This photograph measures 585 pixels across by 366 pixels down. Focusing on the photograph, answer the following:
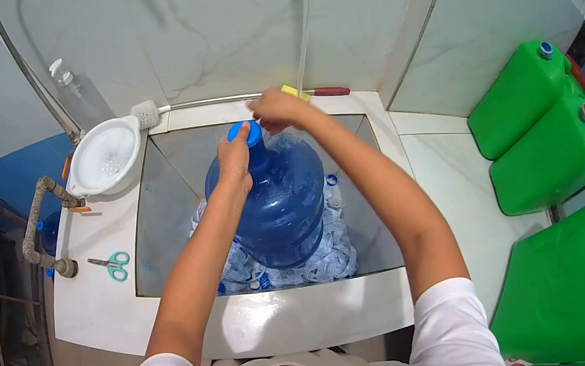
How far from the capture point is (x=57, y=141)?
0.618 m

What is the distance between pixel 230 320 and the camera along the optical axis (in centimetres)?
42.7

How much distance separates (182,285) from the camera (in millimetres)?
288

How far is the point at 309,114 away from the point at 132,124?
439 millimetres

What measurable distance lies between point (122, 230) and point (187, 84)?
0.390m

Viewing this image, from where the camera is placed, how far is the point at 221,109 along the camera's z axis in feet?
2.037

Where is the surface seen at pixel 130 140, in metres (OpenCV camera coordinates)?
(-0.380, -0.105, 0.519)

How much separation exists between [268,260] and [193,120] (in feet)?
1.501

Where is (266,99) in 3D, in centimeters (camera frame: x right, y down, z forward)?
(-3.7, -12.6, 37.2)

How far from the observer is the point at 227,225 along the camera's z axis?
1.122 ft

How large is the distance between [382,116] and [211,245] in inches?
21.94

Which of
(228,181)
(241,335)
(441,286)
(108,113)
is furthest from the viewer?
(108,113)

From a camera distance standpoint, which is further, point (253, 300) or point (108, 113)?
point (108, 113)

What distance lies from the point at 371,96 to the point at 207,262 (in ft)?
2.009

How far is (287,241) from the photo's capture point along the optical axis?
2.132ft

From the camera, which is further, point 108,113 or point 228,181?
point 108,113

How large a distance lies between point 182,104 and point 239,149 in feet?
1.248

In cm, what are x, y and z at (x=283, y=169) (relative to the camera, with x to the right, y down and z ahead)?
(-1.6, -2.5, 48.3)

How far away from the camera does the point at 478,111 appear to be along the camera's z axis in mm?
625

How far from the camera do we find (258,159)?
0.487 m

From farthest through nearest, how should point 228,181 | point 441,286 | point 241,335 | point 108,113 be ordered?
point 108,113 > point 241,335 > point 228,181 > point 441,286

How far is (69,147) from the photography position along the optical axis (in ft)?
2.188
